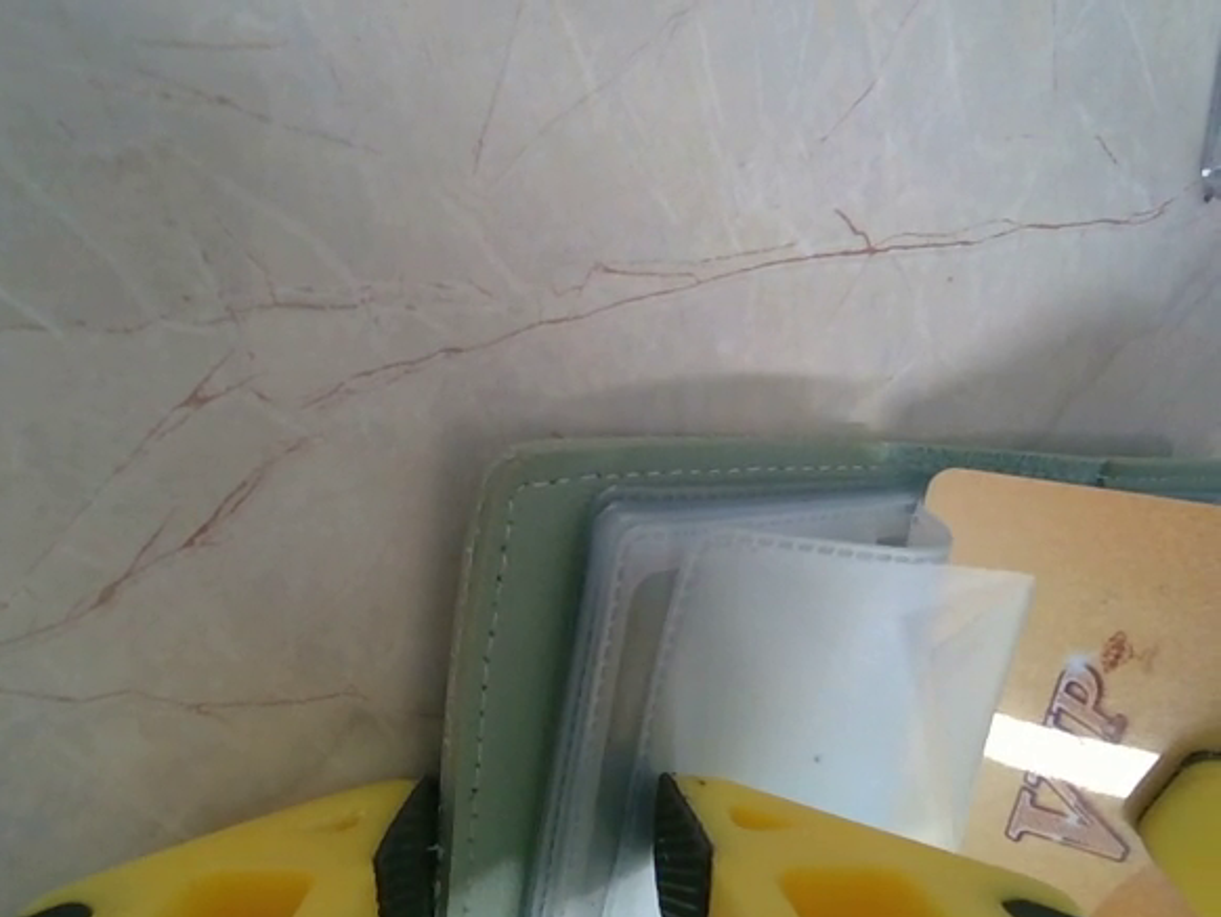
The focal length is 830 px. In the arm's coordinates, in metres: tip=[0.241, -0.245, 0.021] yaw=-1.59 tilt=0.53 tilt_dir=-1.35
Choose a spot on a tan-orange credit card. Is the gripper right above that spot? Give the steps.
Tan-orange credit card: pixel (1085, 611)
Spot straight below the gripper: (544, 818)
Error right in the picture ≈ 0.066 m
Error up in the picture ≈ 0.017 m
Picture right, in the arm's axes = (cos(yaw), sin(yaw)) = (cos(-1.59), sin(-1.59)) = (-0.019, -1.000)
Picture up, in the arm's axes = (-sin(yaw), cos(yaw)) = (1.000, -0.019)
Move = error right * picture right + error up * picture up = 0.066 * (-0.019, -1.000) + 0.017 * (1.000, -0.019) = (0.016, -0.066) m
New position = tip + move = (0.241, -0.245) + (0.016, -0.066) = (0.257, -0.311) m
Length of the move = sqrt(0.016^2 + (-0.066)^2) = 0.068 m
Lined up (within 0.02 m)? 0.068 >= 0.02, so no
